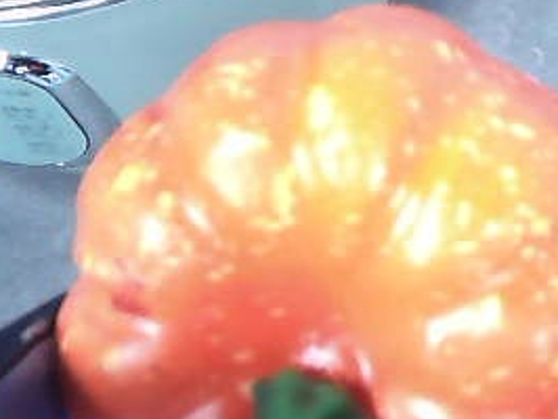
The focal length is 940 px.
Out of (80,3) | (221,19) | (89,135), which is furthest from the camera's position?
(89,135)

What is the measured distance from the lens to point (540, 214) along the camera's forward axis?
4.09 inches

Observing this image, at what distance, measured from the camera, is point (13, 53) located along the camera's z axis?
326 mm

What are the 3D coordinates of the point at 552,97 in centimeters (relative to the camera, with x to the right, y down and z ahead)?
(3.4, -1.4, 11.6)

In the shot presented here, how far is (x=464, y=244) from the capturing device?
10.2 cm

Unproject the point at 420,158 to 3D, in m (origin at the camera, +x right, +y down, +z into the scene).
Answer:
(0.016, -0.006, 0.105)

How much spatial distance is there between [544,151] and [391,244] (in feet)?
0.069

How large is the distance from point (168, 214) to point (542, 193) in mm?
42

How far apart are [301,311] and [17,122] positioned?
0.270 metres

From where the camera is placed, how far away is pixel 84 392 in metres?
0.119

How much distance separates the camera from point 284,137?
10.6 centimetres

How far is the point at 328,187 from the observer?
10.4cm

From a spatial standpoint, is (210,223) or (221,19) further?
(221,19)

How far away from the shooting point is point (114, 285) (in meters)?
0.114

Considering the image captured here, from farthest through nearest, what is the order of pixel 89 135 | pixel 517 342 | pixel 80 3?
1. pixel 89 135
2. pixel 80 3
3. pixel 517 342

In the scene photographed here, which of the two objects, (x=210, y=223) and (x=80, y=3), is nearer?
(x=210, y=223)

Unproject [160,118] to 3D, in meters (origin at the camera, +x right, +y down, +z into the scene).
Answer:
(-0.015, -0.011, 0.118)

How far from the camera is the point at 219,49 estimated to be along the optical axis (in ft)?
0.390

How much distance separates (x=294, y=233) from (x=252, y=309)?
0.011 meters

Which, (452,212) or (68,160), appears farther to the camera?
(68,160)

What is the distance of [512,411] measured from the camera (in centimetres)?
10.3
